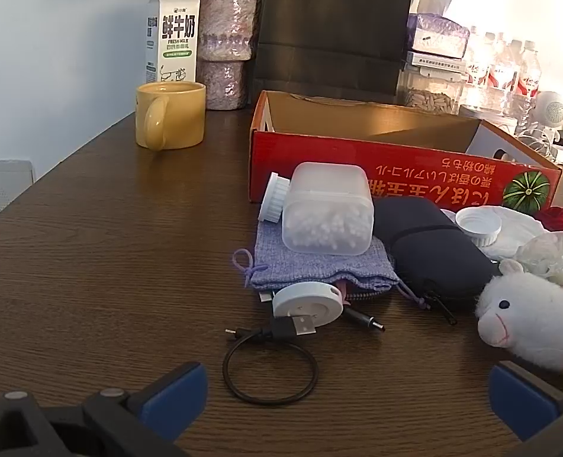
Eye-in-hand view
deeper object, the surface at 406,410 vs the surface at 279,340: The surface at 279,340
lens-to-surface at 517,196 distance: 41.9 cm
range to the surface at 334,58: 73.7 cm
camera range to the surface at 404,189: 41.6 cm
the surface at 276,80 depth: 76.1 cm
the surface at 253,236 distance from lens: 37.1 cm
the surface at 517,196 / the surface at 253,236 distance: 27.8 cm
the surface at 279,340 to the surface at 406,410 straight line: 8.1 cm
